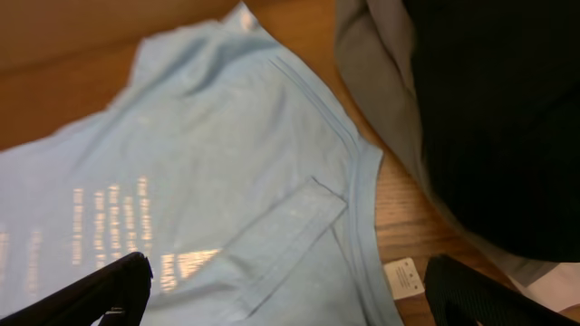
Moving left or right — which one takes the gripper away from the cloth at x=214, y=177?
right
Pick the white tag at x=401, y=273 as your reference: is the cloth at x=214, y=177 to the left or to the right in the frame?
left
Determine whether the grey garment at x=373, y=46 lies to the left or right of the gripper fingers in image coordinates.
right
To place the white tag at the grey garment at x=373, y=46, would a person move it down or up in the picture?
up
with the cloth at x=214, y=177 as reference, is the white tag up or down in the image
down
